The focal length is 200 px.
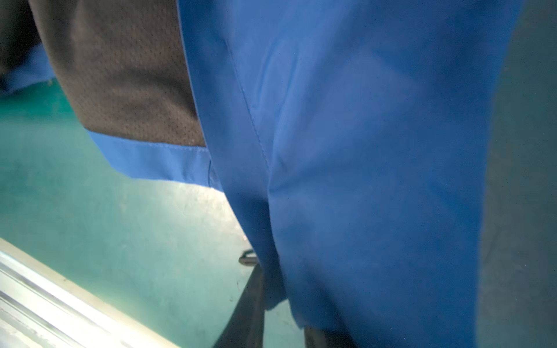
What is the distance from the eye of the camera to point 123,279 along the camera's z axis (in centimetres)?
15.2

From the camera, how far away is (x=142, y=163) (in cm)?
11.5

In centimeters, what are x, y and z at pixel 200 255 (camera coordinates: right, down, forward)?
(-5.5, 6.2, 13.5)

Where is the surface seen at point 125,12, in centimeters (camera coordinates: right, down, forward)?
(-6.9, -6.1, 8.7)

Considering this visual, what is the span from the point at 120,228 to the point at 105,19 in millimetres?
128

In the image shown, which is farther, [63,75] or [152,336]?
[152,336]

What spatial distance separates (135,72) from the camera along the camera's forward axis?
93mm

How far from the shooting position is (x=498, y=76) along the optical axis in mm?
89

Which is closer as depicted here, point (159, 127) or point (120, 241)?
point (159, 127)

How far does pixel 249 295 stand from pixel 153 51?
0.107 m

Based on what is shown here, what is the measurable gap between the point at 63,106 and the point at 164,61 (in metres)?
0.113

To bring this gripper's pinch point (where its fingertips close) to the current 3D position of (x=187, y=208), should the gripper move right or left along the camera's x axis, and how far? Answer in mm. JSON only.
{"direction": "left", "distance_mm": 61}

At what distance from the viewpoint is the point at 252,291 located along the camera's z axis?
0.074 m

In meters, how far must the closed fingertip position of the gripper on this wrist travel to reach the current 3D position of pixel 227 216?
0.049

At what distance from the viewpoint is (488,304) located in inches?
4.10

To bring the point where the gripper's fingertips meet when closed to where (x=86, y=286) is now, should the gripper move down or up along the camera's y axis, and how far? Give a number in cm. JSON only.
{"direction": "down", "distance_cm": 4.8}

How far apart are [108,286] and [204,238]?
0.099 meters

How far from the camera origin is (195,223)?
13.2 cm

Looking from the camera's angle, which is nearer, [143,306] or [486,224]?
[486,224]

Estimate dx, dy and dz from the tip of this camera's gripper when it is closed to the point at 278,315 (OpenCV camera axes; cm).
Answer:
(0.0, 4.7, 3.5)

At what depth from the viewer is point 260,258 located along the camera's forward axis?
0.293 ft

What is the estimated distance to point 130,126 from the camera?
10.3cm

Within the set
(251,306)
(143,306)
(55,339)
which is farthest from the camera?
(55,339)

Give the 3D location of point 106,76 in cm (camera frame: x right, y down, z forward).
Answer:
(-8.3, -3.7, 9.4)

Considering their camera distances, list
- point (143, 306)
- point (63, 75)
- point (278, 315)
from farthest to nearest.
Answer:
point (143, 306), point (278, 315), point (63, 75)

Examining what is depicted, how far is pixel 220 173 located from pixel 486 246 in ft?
0.459

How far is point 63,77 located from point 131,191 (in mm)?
73
